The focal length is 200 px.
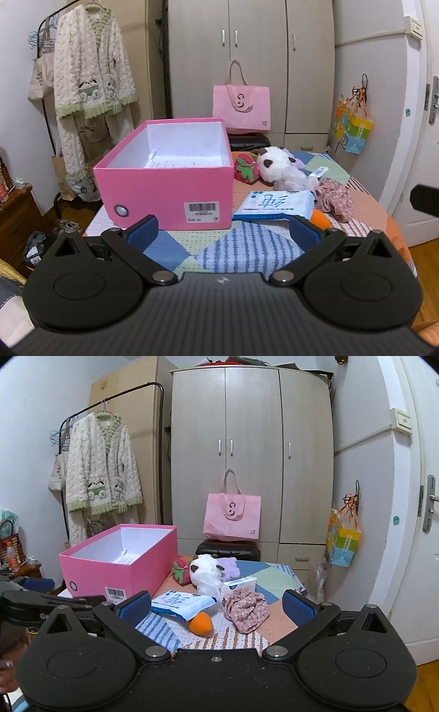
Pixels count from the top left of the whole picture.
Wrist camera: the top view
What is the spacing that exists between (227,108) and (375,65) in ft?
2.814

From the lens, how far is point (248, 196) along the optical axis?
36.7 cm

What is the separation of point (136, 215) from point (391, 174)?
998 millimetres

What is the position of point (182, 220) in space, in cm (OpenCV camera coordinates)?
(-6.0, 7.9, 30.3)

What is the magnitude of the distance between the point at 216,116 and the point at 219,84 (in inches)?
8.61

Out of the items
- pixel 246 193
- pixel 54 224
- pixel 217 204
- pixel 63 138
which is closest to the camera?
pixel 217 204

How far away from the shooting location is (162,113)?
4.632ft

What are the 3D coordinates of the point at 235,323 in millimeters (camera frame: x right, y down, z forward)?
(3, 37, 39)

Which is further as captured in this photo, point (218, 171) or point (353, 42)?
point (353, 42)

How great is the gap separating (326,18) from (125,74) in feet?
4.414

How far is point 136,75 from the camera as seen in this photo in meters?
1.170

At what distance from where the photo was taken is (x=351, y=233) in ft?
0.923

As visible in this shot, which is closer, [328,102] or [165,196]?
[165,196]

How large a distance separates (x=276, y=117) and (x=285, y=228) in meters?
1.050

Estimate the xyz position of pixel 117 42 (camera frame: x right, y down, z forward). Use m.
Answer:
(-0.616, -0.750, 0.931)

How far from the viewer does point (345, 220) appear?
11.91 inches

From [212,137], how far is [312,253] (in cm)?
48.5

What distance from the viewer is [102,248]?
0.079 meters

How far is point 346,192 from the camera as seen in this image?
339mm

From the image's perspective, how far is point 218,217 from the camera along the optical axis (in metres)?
0.303

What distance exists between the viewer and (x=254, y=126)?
3.585ft

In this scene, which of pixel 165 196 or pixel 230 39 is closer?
pixel 165 196

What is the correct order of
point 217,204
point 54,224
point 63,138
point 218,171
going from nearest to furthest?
point 218,171 < point 217,204 < point 63,138 < point 54,224
